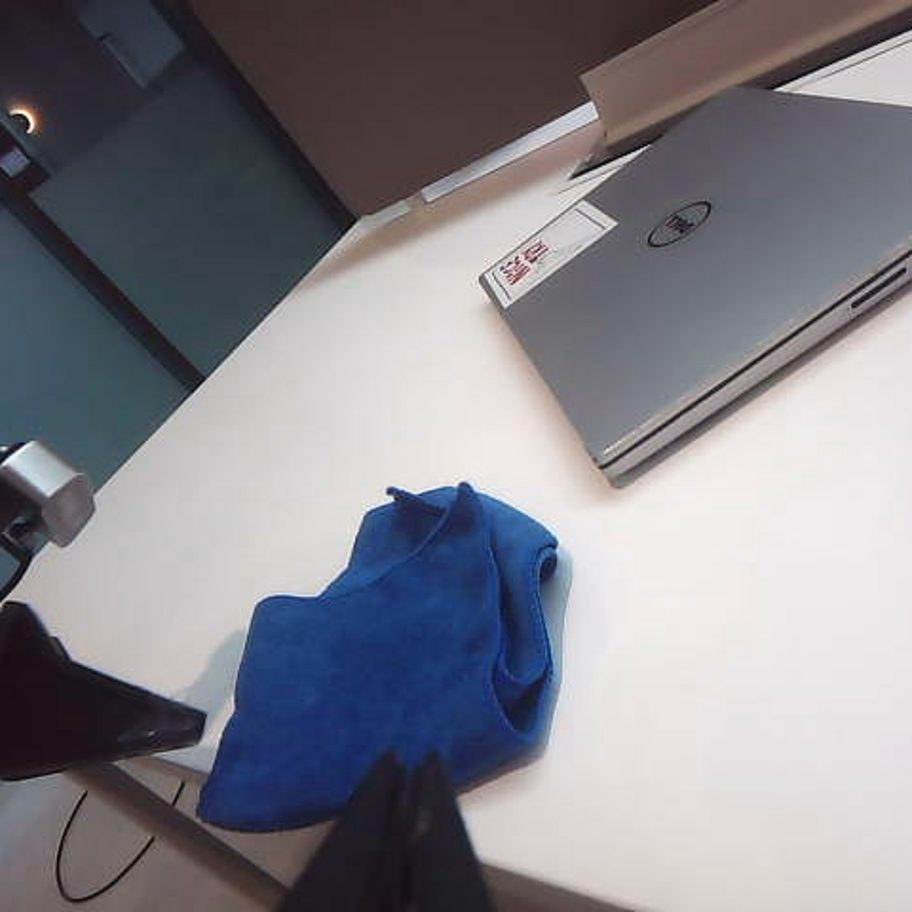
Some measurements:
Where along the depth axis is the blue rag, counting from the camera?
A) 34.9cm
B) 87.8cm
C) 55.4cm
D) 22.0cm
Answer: A
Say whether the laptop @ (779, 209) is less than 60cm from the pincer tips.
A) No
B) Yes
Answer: B
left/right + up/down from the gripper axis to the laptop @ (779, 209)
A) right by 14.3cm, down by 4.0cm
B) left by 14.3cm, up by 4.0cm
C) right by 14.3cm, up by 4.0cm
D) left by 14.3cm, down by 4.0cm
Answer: A
